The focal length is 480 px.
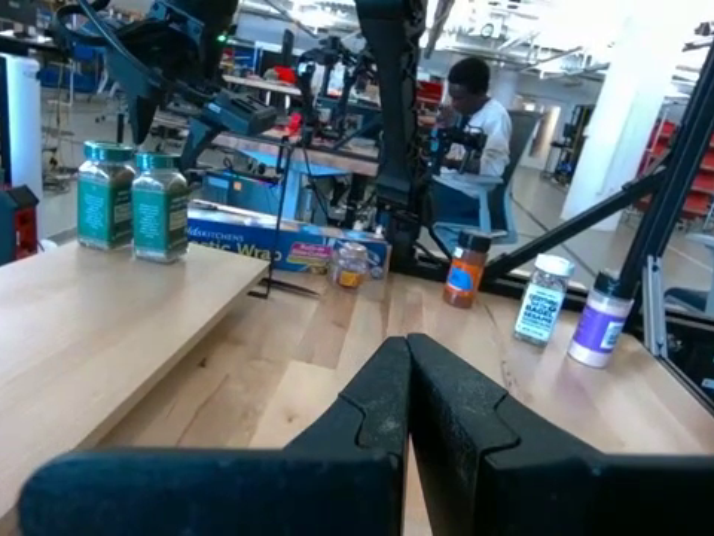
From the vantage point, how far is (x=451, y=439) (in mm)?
69

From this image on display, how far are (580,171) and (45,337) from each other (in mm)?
4003

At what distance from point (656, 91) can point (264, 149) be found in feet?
10.179

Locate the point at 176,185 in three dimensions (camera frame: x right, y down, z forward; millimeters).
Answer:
(-180, -82, 479)

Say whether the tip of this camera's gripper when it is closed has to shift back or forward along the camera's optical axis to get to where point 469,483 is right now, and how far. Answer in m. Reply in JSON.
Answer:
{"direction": "back", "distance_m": 0.047}

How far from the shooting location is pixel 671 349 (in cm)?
74.8

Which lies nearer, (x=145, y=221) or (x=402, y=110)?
(x=145, y=221)

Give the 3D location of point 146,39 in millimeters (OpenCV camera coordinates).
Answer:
(-174, -188, 396)

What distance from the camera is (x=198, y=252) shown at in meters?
0.551

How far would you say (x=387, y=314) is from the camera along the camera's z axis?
59.9cm

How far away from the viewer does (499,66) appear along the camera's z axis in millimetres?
3966

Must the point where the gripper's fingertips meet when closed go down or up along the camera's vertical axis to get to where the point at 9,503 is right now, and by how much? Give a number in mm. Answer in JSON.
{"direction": "down", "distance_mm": 86}

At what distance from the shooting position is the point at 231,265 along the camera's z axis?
21.11 inches

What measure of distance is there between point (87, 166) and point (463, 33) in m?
4.046

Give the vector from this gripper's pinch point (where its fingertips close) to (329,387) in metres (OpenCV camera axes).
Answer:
(-0.035, 0.086, 0.318)

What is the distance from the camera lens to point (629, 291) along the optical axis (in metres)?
0.563

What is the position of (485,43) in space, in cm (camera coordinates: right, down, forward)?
(104.6, -182.1, 392.0)

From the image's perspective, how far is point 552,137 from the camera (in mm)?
4038

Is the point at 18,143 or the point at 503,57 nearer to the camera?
the point at 18,143

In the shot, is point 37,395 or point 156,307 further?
point 156,307

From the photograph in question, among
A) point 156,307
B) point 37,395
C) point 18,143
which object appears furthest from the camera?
point 18,143

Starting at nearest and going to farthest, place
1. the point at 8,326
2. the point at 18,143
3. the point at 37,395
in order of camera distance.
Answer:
the point at 37,395
the point at 8,326
the point at 18,143

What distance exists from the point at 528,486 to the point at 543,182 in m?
4.287

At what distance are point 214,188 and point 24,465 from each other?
8.054 feet

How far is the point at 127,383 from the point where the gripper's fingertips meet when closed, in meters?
0.261

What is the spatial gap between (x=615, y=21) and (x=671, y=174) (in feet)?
12.566

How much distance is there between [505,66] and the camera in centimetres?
395.9
